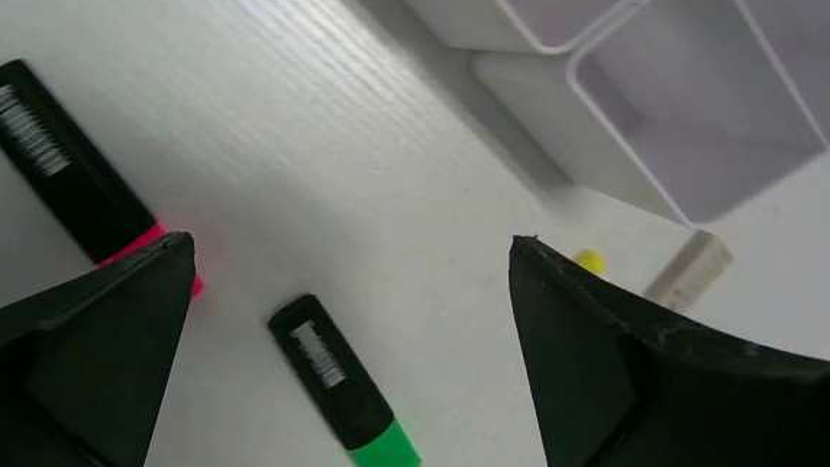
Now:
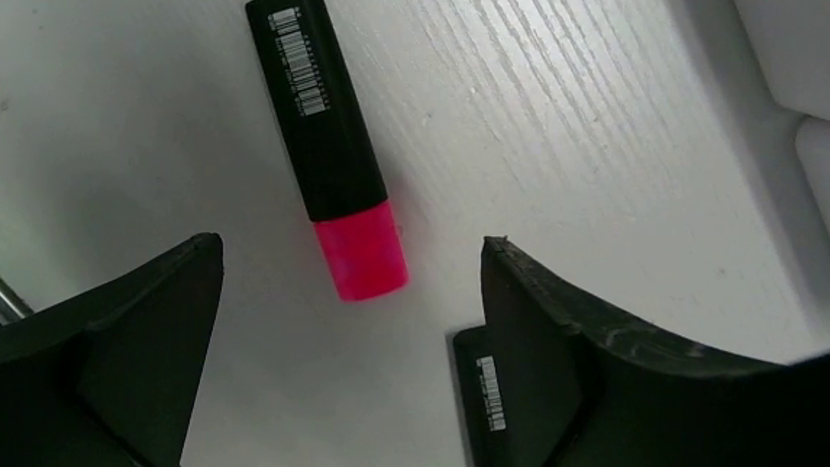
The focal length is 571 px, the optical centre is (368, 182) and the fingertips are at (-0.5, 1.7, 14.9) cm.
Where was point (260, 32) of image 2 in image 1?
out of view
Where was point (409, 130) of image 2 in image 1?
[159, 158]
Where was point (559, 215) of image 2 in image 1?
[318, 188]
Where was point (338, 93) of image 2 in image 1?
[76, 147]
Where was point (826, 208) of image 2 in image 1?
[516, 114]
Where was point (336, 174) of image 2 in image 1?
[99, 216]
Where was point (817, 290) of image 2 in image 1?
[539, 178]
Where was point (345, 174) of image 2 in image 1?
[109, 213]
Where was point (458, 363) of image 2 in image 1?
[279, 341]
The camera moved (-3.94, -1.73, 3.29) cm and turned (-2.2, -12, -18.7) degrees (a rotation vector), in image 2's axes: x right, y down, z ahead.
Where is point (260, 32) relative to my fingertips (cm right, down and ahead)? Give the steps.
Match in image 1: out of view, so can't triangulate
Depth by eye: about 17.3 cm
Right of the camera = (x - centre x) * depth / focal length = (260 - 368) * 17.3 / 571 = -3.3 cm
Down from the camera = (y - centre y) * depth / focal length = (32 - 182) * 17.3 / 571 = -4.5 cm
From the fingertips = (right, down, depth) - fingertips = (-3.3, -4.5, 17.3) - (-0.5, 1.7, 14.9) = (-2.8, -6.2, 2.4) cm
Between the fingers? no
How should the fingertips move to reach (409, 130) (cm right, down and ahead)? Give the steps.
Match in image 1: (159, 158)
Lens distortion: small
Corrected for the turn = (159, 158) rotated by (2.2, 12, 18.7) degrees = (305, 94)
Shift in x = 305 - 409 = -104 px
Pixels from centre = 305 - 368 = -63 px
Depth = (focal length * move right - pixels from centre * move ahead) / shift = (571 * (-3.94) - (-63) * 3.29) / (-104) = (-2249.74 - (-207.27)) / (-104) = -2042.47 / (-104) = 19.6 cm
Right of the camera = (x - centre x) * depth / focal length = (409 - 368) * 19.6 / 571 = 1.4 cm
Down from the camera = (y - centre y) * depth / focal length = (130 - 182) * 19.6 / 571 = -1.8 cm
From the fingertips = (right, down, depth) - fingertips = (1.4, -1.8, 19.6) - (-0.5, 1.7, 14.9) = (1.9, -3.5, 4.7) cm
Between the fingers? no
